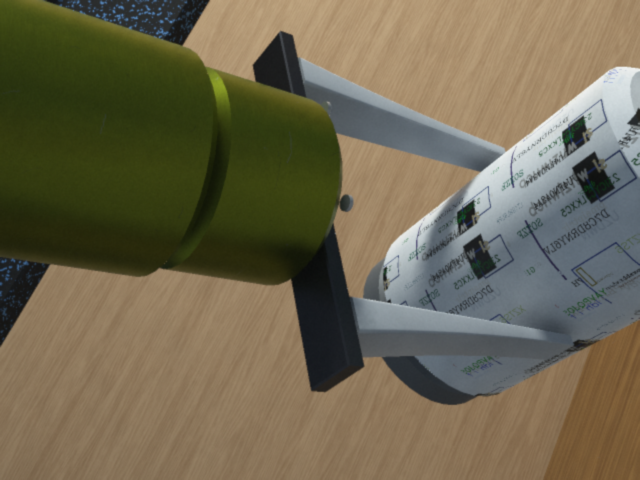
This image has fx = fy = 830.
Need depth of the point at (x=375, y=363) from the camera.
135.3 cm

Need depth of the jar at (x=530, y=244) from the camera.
28.4 cm

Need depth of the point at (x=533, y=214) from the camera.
28.2 cm

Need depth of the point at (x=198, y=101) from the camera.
20.6 cm

